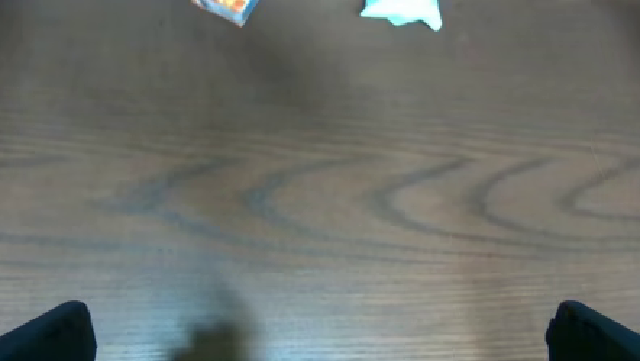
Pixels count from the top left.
Along the viewing direction, how far away is the spot at pixel 390,94?
A: 0.889 m
B: 0.227 m
C: 1.762 m
D: 0.449 m
Answer: D
What's the camera depth reading for the spot at pixel 616,245?
A: 0.876 m
B: 0.468 m
C: 0.250 m
D: 1.640 m
Answer: B
Tell me if the spot at pixel 409,51 is nearer to the camera than 0.2 m.
A: No
B: Yes
Answer: A
From the camera's point of view, is the spot at pixel 624,110 or the spot at pixel 133,45 farther away?
A: the spot at pixel 133,45
B: the spot at pixel 624,110
Answer: B
What's the camera's distance to the spot at pixel 607,266?
A: 0.915 m
B: 0.234 m
C: 0.118 m
D: 0.462 m
Answer: D
I want to know how far the spot at pixel 390,94 is from the spot at pixel 616,245.
A: 0.270 m
B: 1.070 m
C: 0.538 m
D: 2.130 m
Answer: A
